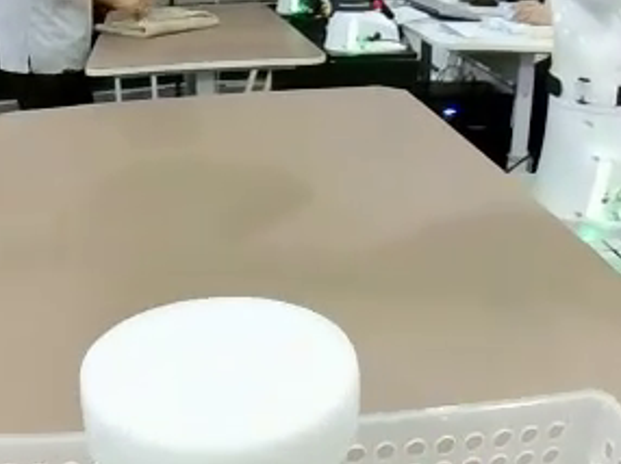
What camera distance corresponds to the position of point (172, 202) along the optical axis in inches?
27.69

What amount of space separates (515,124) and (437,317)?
1886 mm

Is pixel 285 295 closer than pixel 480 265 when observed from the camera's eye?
Yes

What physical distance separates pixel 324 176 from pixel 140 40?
5.346ft

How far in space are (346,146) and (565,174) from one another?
31.8 centimetres

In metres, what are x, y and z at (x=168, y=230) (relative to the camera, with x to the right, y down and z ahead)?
(-0.118, -0.001, 0.647)

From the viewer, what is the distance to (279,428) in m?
0.117

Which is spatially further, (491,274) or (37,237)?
(37,237)

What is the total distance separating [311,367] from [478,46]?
2.014 meters

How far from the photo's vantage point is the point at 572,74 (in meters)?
0.949

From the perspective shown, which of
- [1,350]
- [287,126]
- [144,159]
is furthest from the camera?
[287,126]

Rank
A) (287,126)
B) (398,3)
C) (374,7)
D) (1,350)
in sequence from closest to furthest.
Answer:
(1,350)
(287,126)
(374,7)
(398,3)

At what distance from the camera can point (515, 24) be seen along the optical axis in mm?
2307

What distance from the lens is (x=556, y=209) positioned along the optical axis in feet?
3.290

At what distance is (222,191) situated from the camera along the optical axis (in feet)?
2.381

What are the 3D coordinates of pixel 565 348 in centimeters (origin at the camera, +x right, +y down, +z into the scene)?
(16.4, 7.1, 48.0)

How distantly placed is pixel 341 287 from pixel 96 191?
302mm

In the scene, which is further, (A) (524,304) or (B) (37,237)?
(B) (37,237)

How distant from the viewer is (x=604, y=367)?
459 mm

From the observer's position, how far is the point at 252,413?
0.121 meters

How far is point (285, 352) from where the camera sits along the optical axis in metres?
0.137

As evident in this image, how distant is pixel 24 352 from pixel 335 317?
0.202m

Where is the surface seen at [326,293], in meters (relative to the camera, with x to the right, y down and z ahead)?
(0.012, 0.043, 0.545)
